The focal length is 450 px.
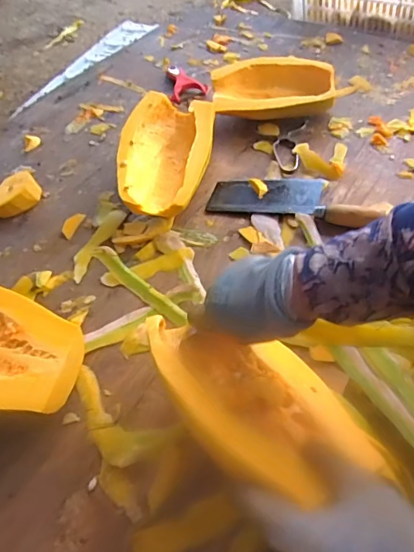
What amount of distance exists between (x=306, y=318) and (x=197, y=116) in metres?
0.464

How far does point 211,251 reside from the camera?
637mm

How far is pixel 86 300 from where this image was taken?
2.048ft

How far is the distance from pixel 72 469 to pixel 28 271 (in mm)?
300

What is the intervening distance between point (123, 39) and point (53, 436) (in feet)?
3.223

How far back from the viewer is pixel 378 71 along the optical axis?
0.824m

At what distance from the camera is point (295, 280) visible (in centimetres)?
36.3

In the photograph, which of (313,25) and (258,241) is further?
(313,25)

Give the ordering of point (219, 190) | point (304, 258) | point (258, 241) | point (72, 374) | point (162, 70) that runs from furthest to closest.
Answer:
point (162, 70), point (219, 190), point (258, 241), point (72, 374), point (304, 258)

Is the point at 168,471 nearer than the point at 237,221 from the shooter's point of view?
Yes

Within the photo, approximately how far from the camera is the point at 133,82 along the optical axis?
0.951m

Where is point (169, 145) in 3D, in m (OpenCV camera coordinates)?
(-0.054, -0.219, 0.745)

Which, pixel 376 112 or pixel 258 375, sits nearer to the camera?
pixel 258 375

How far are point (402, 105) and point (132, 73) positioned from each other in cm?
57.4

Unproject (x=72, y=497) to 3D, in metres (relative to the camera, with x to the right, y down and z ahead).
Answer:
(-0.119, 0.207, 0.477)

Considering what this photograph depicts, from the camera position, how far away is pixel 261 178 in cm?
70.3

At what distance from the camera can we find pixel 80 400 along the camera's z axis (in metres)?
0.537

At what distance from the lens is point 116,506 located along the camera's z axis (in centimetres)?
46.1

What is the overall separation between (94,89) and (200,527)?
840 millimetres

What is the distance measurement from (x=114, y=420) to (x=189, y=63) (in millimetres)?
757

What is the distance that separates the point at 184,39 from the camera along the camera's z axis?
1.049 metres

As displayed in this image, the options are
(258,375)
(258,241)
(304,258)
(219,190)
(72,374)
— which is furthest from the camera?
(219,190)

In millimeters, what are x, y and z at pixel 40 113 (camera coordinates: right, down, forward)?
(-308, -322, 929)
